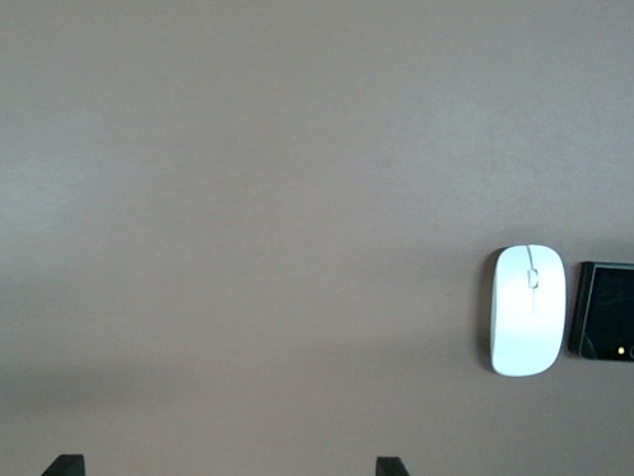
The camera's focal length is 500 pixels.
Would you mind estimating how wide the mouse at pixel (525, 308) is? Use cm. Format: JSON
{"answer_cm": 5.9}
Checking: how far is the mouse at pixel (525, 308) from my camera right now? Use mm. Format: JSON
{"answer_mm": 398}
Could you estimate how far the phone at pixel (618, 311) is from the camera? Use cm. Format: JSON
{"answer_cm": 41.3}
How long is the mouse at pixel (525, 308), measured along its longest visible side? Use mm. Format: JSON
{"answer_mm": 110}
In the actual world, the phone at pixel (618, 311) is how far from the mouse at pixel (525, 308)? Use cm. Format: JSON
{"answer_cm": 8.9}
